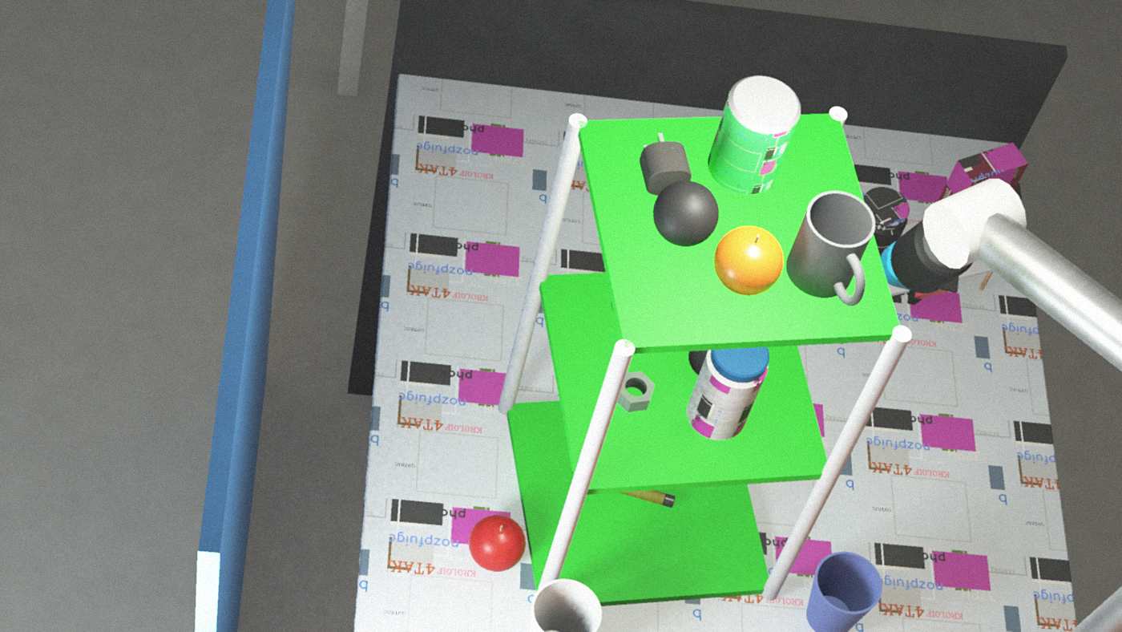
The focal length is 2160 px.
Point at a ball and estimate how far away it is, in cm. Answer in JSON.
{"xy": [685, 213], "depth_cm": 213.2}
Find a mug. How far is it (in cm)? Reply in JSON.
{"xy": [832, 247], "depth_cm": 210.5}
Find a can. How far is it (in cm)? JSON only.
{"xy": [753, 135], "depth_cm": 215.0}
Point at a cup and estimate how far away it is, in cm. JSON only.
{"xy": [842, 592], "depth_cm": 262.6}
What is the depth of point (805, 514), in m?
2.46
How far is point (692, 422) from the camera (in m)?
2.39
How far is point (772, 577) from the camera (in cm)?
258.7
